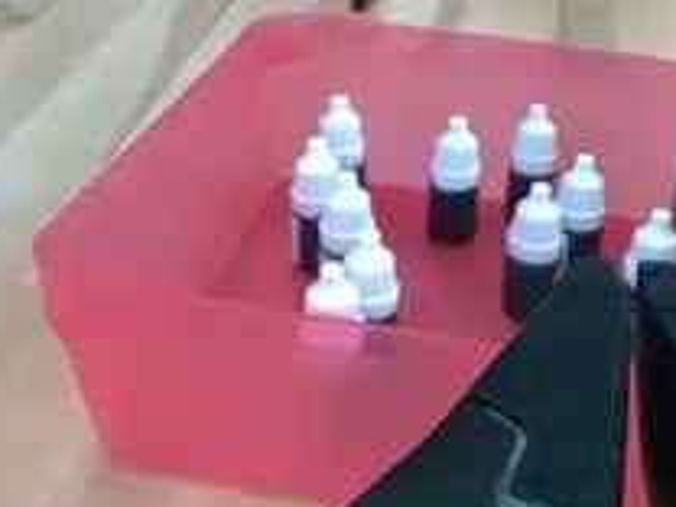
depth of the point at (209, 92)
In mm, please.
372 mm

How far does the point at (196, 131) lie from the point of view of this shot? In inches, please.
14.3 in

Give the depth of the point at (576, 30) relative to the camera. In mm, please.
588 mm

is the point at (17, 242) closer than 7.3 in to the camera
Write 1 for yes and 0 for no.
0

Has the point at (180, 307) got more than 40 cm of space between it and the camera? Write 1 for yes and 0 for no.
0

